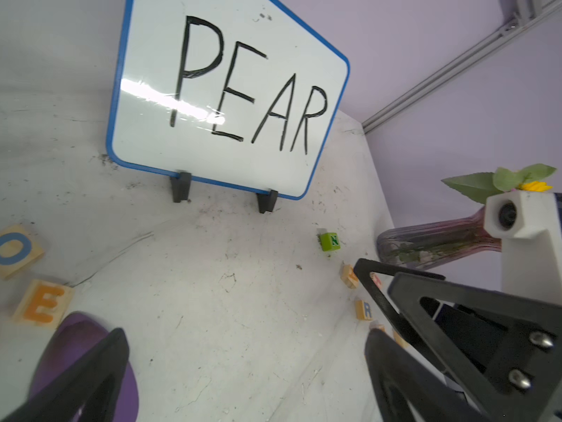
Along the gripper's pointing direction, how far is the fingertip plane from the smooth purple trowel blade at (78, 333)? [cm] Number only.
6.8
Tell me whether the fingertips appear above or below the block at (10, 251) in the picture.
Below.
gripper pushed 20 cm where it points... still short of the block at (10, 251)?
No.
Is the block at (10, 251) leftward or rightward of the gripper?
left
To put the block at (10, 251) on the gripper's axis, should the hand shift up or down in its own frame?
down
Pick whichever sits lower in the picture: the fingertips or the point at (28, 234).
The fingertips.
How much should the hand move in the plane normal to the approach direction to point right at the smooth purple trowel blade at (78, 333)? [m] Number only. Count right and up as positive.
-0.141, -0.086
